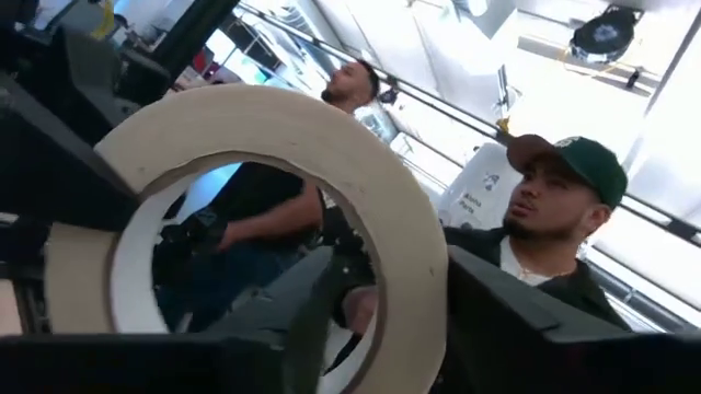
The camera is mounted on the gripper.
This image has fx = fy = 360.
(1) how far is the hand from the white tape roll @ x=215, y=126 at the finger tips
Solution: Approximately 2.5 inches.
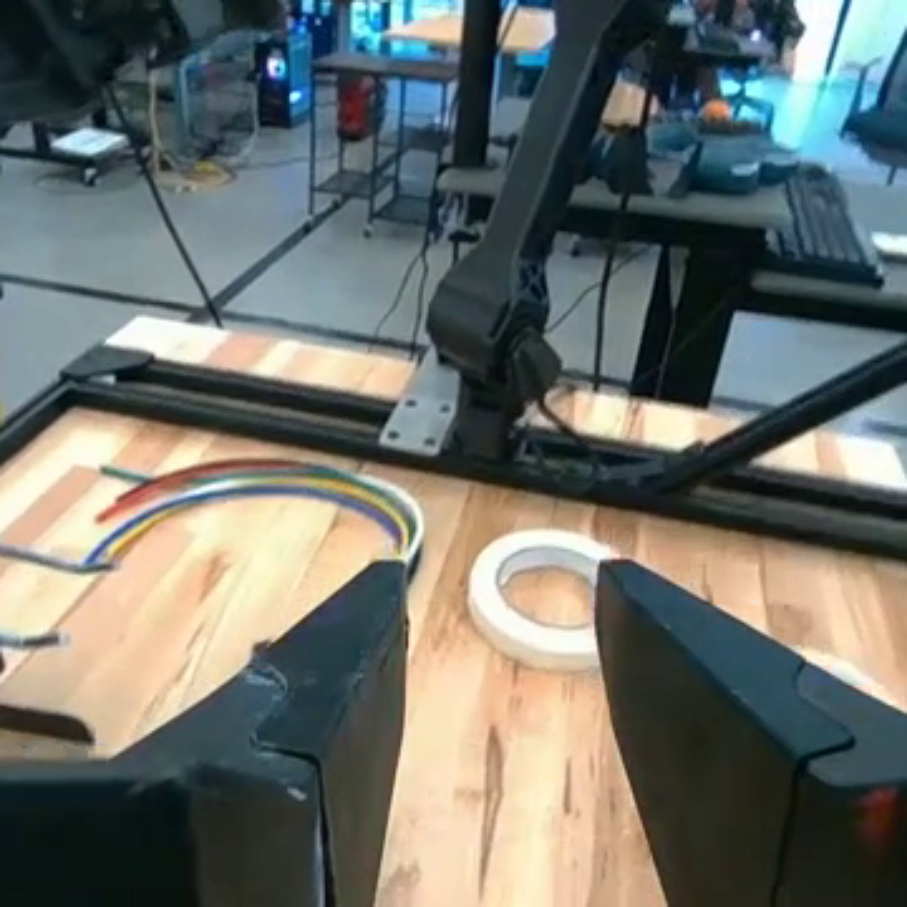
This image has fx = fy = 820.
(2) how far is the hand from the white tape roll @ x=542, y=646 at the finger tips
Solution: Approximately 16.1 inches.
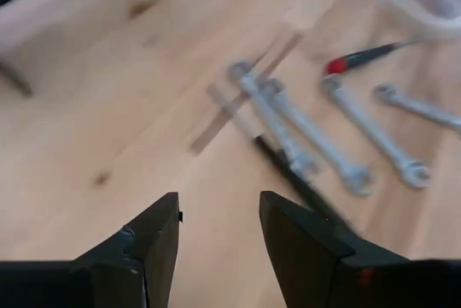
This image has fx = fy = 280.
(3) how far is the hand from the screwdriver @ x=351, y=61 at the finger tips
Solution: Approximately 9.9 inches.
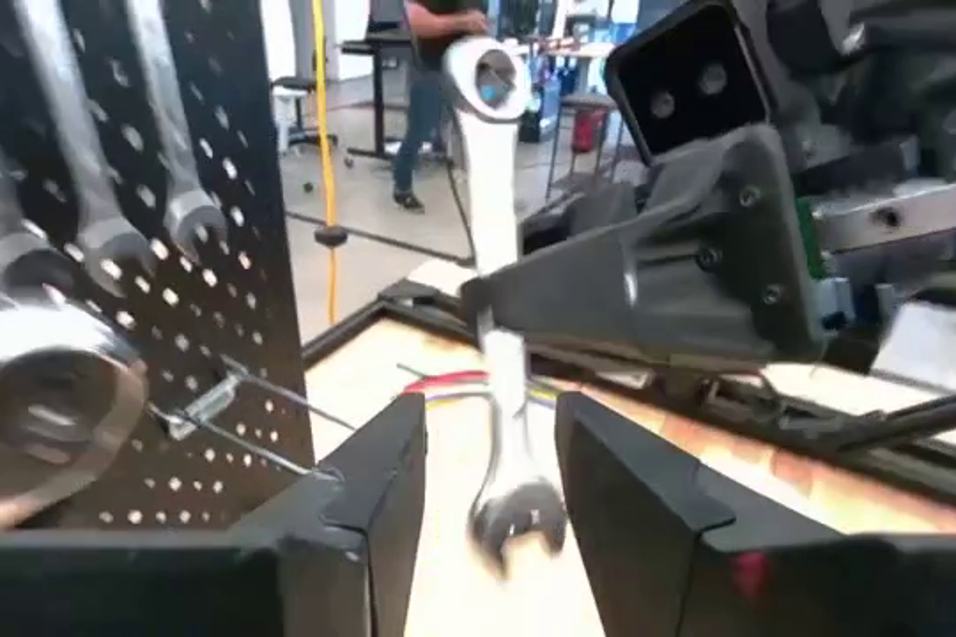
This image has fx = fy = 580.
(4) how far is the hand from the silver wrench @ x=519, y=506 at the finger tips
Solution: Approximately 1.4 inches.
